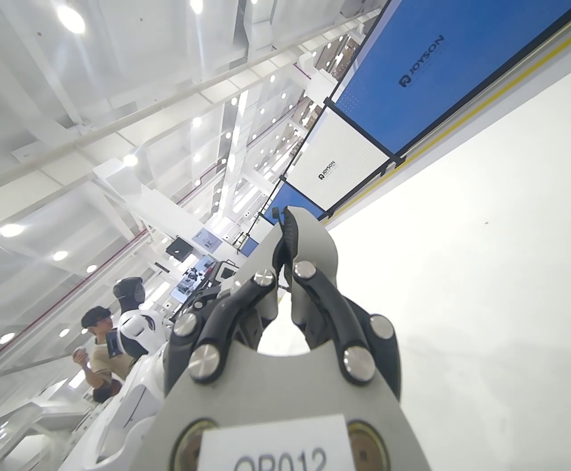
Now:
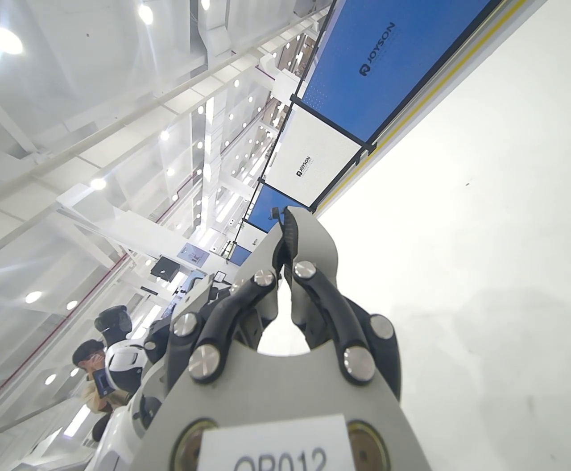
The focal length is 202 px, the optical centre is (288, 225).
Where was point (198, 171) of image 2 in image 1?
[222, 160]
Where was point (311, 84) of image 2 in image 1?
[347, 89]
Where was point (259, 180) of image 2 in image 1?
[281, 177]
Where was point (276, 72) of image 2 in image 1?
[313, 71]
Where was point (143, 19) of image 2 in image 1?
[194, 9]
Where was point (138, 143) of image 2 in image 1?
[172, 127]
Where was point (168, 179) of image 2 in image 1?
[194, 164]
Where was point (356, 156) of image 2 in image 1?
[382, 167]
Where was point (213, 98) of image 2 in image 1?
[248, 91]
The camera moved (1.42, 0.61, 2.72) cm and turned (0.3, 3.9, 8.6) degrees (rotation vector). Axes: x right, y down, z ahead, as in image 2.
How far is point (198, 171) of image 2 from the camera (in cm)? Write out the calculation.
Same point in image 1: (222, 160)
Lens distortion: small
Without the rotation = (222, 160) rotated by (-0.3, -3.9, -8.6) degrees = (197, 171)
Disparity in x = 197 - 198 = -1 px, too small to triangulate
Depth by eye ≈ 736.8 cm
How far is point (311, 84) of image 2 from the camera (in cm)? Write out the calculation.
Same point in image 1: (347, 89)
Lens distortion: small
Without the rotation = (347, 89) rotated by (-0.3, -3.9, -8.6) degrees = (312, 86)
Disparity in y = 86 - 84 = 2 px, too small to triangulate
Depth by eye ≈ 207.5 cm
